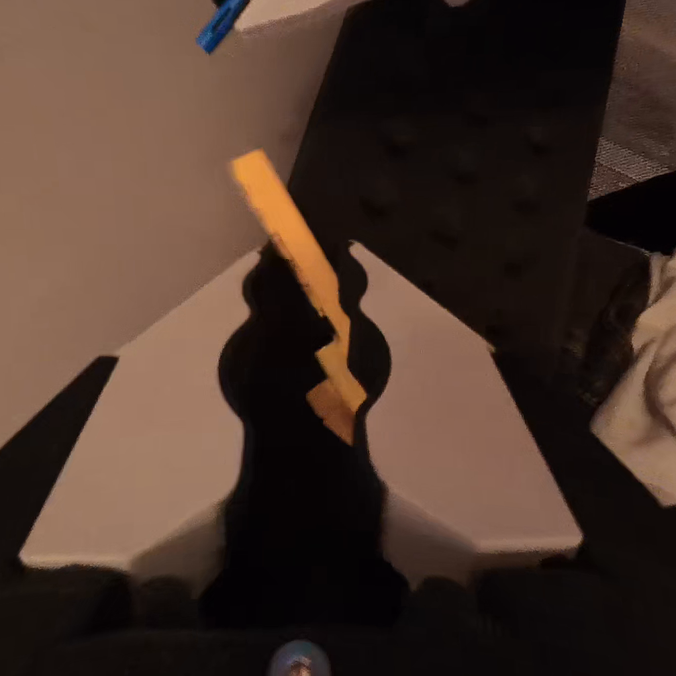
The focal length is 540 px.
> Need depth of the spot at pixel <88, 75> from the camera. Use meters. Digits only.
0.157
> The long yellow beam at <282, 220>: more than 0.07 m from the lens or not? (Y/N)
Y.
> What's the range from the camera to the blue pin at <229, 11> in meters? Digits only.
0.117
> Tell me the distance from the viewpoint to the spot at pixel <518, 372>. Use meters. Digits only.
0.093
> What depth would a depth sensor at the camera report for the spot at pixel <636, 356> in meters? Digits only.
0.259
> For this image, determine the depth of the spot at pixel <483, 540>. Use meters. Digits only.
0.068
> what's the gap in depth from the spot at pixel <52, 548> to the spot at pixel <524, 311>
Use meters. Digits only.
0.108
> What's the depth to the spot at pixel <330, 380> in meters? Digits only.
0.148
